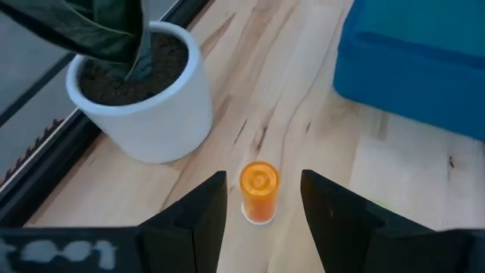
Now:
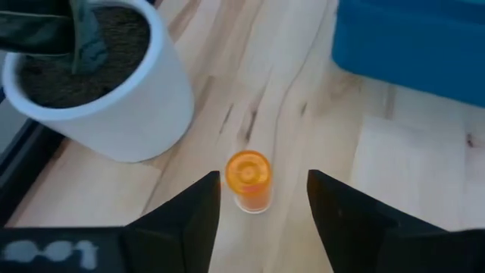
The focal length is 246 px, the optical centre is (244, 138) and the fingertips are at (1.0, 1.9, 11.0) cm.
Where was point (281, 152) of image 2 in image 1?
[287, 164]
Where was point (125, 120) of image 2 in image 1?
[160, 121]
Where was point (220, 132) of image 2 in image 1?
[234, 142]
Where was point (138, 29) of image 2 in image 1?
[176, 51]
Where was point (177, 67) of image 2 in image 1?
[203, 84]
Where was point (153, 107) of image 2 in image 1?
[183, 113]
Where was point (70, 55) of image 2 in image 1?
[128, 64]
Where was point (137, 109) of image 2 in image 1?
[171, 113]
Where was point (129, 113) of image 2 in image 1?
[165, 115]
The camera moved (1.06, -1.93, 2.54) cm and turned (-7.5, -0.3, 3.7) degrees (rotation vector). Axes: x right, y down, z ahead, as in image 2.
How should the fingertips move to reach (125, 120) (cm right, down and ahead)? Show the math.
Same point in image 1: (160, 121)
Lens distortion: small
Without the rotation = (160, 121) rotated by (7.5, 0.3, -3.7) degrees = (158, 94)
Disparity in x = 158 − 125 = 33 px
Pixels from centre = 158 − 244 = -86 px
Depth = (focal length × move right − pixels from centre × move ahead) / disparity = (246 × 1.06 − (-86) × 2.54) / 33 = (260.76 − (-218.44)) / 33 = 479.2 / 33 = 14.5 cm
Right of the camera = (x − centre x) × depth / focal length = (125 − 244) × 14.5 / 246 = -7.0 cm
Down from the camera = (y − centre y) × depth / focal length = (120 − 138) × 14.5 / 246 = -1.1 cm
From the fingertips = (right, down, depth) − fingertips = (-7.0, -1.1, 14.5) − (1.0, 1.9, 11.0) = (-8.0, -3.0, 3.5) cm
Is that point where the fingertips would close? no
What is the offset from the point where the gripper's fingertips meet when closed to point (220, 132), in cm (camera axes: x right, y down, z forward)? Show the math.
Same point in image 1: (234, 142)
Lens distortion: small
Without the rotation = (234, 142) rotated by (7.5, 0.3, -3.7) degrees = (234, 110)
Disparity in y = 110 − 132 = -22 px
Pixels from centre = 110 − 138 = -28 px
Depth = (focal length × move down − pixels from centre × move ahead) / disparity = (246 × (-1.93) − (-28) × 2.54) / (-22) = (-474.78 − (-71.12)) / (-22) = -403.66 / (-22) = 18.3 cm
Right of the camera = (x − centre x) × depth / focal length = (220 − 244) × 18.3 / 246 = -1.8 cm
Down from the camera = (y − centre y) × depth / focal length = (132 − 138) × 18.3 / 246 = -0.4 cm
From the fingertips = (right, down, depth) − fingertips = (-1.8, -0.4, 18.3) − (1.0, 1.9, 11.0) = (-2.8, -2.3, 7.3) cm
Is that point where the fingertips would close? no
